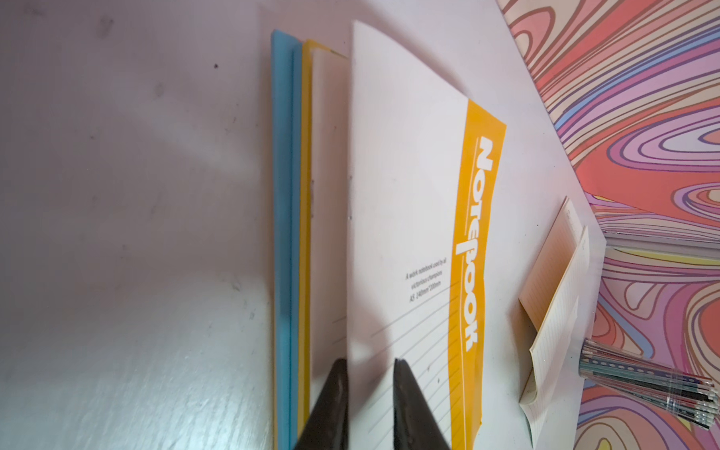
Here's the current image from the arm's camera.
- Tell me the distance between the camera and the spot at (126, 14).
- 8.3 cm
- Tell me the distance between the camera and the spot at (100, 261).
- 8.5 cm
- Tell me the distance between the camera and the spot at (145, 44).
- 8.7 cm
- Tell me the distance between the camera and the spot at (383, 282).
- 10.4 cm
- Tell me the distance between the camera and the spot at (403, 115).
- 10.9 cm
- Tell me the distance between the camera and the spot at (283, 334).
- 11.4 cm
